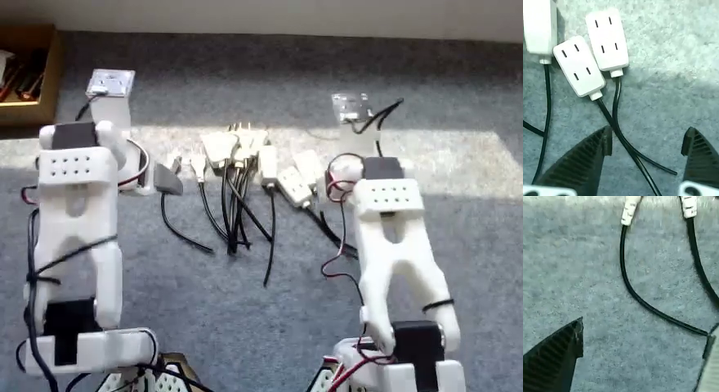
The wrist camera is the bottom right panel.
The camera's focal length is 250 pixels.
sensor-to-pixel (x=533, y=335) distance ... 204 mm
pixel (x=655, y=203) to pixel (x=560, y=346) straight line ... 129 mm
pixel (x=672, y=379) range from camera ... 226 mm
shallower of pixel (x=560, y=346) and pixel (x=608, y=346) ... Pixel (x=560, y=346)
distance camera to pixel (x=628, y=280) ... 196 mm
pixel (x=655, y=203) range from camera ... 184 mm
